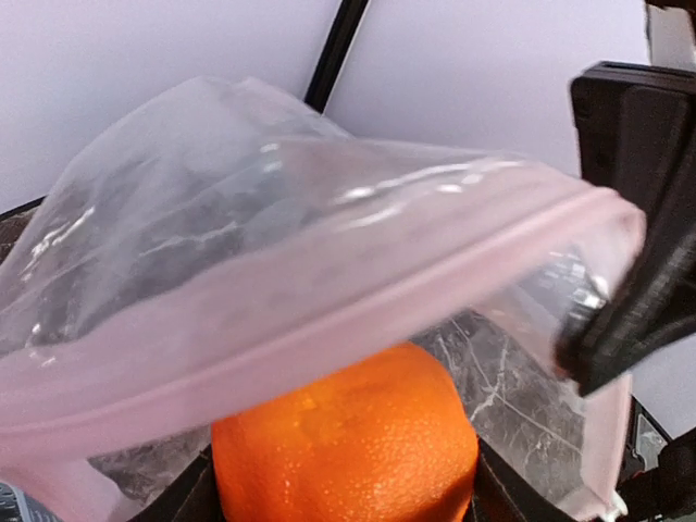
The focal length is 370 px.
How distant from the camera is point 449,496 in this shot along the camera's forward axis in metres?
0.069

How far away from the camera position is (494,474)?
0.230 ft

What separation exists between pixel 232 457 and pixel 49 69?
409 millimetres

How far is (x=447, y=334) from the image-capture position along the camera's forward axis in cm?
41.6

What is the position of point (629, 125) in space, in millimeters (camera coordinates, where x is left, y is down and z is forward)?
(-75, -35, 71)

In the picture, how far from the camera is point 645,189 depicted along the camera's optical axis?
0.204 ft

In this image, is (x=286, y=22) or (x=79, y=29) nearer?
(x=79, y=29)

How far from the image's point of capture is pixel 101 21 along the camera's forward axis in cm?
27.5

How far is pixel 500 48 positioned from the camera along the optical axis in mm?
424

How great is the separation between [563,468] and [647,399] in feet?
0.930

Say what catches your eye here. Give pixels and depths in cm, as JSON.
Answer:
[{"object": "glossy round orange", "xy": [346, 440], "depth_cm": 7.2}]

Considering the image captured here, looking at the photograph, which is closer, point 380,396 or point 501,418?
point 380,396

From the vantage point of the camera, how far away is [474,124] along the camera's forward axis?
0.496 m

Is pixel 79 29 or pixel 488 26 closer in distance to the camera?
pixel 79 29

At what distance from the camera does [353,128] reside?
62.8cm

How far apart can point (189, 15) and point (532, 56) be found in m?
0.440

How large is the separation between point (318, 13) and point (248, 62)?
0.142 m

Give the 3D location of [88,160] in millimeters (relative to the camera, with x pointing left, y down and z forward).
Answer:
(303, -123, 371)
